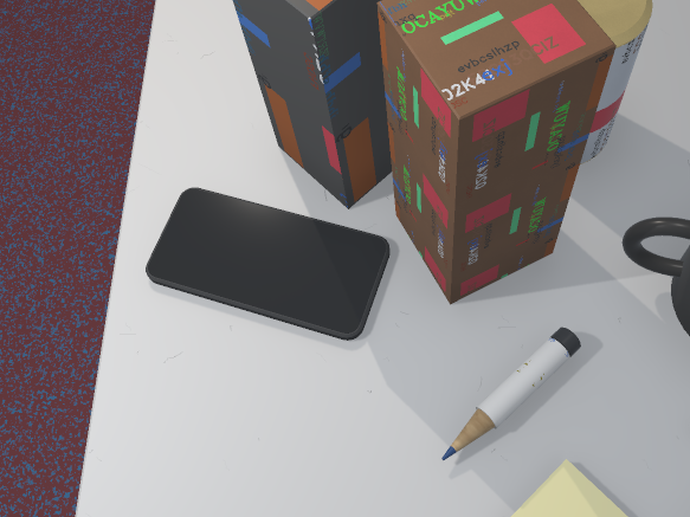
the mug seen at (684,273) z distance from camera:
45.1 cm
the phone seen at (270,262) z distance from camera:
50.3 cm
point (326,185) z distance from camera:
52.4 cm
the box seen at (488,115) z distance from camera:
32.1 cm
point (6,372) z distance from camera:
140.6 cm
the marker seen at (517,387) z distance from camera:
44.6 cm
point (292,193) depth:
53.3 cm
